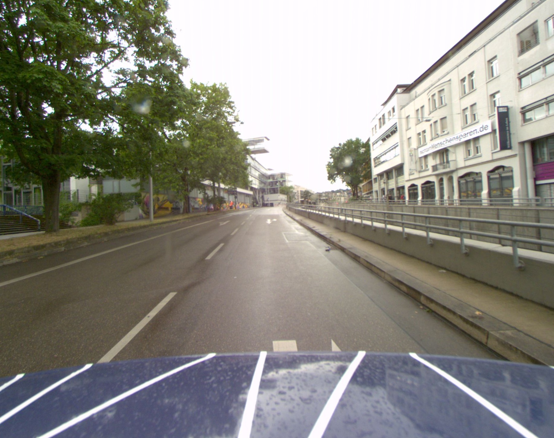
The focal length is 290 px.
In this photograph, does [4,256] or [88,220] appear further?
[88,220]

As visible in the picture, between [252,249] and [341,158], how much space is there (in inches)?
2854

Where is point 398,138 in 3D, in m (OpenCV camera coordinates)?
(19.52, -13.16, 47.65)

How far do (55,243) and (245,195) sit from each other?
64970mm

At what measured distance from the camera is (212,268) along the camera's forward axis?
7593 mm

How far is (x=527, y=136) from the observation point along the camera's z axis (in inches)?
1007

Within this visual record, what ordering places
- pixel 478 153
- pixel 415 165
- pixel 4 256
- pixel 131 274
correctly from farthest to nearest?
pixel 415 165 → pixel 478 153 → pixel 4 256 → pixel 131 274

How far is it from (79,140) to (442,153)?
128 feet

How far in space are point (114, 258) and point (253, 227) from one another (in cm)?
979

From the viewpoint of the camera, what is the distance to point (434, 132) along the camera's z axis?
122 feet

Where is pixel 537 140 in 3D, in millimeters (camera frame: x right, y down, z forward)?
(22348, -6755, 25907)

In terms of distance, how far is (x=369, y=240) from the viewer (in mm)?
9356

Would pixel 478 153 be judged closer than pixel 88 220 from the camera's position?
No

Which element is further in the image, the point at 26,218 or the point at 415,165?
the point at 415,165

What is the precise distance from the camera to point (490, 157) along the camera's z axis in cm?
2982

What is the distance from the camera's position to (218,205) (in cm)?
4264

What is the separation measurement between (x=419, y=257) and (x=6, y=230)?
86.7 feet

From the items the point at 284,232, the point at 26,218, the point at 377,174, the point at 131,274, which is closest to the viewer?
the point at 131,274

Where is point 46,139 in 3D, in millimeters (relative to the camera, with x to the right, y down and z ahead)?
(-10313, -3522, 12376)

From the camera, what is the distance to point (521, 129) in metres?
26.1

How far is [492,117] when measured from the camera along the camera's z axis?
29.1 m

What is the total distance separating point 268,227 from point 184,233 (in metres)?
5.09

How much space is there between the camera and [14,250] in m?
9.74
